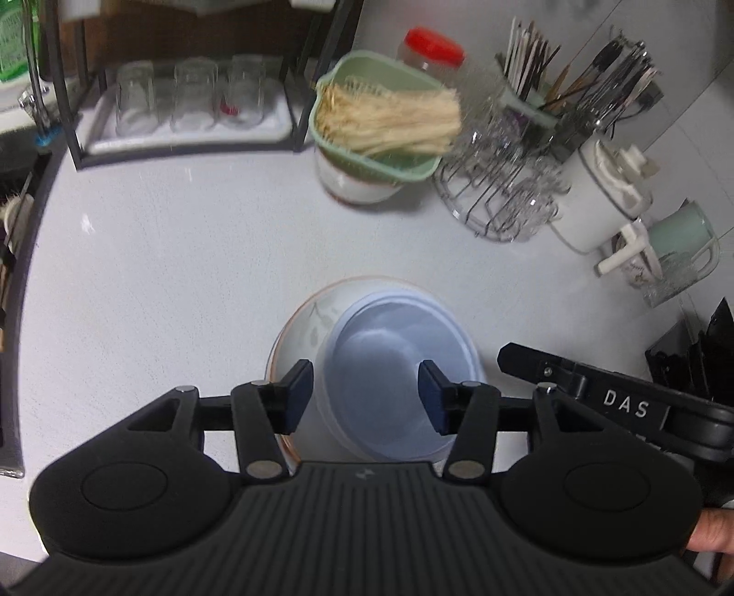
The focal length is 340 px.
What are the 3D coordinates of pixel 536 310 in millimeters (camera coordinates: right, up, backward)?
(235, -31, -435)

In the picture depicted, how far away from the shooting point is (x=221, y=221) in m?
0.322

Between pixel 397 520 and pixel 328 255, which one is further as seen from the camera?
pixel 328 255

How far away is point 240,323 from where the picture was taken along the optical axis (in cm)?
28.5

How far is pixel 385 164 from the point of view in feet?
1.093

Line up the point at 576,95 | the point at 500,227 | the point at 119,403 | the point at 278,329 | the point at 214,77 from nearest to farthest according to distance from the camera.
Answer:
the point at 119,403 < the point at 278,329 < the point at 214,77 < the point at 500,227 < the point at 576,95

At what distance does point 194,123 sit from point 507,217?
1.458 feet

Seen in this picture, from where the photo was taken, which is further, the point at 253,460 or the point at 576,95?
the point at 576,95

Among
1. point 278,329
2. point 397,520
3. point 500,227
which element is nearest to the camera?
point 397,520

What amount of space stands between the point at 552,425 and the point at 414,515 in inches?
1.77

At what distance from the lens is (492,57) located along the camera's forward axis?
46.5cm

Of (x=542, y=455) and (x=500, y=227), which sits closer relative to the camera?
(x=542, y=455)

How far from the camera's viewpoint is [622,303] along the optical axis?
1.840ft

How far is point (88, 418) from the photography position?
0.620ft

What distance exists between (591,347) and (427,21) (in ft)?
1.865

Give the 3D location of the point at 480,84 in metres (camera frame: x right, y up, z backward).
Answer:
(0.173, 0.309, -0.435)

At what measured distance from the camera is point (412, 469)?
60 millimetres

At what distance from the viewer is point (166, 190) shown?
31.3 cm

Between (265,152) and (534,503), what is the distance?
0.425m

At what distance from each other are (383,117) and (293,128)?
0.145 m

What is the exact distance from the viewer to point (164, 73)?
0.957 ft

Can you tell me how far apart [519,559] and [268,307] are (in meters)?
0.289

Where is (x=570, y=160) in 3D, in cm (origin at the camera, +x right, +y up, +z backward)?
(36.6, 22.9, -50.7)
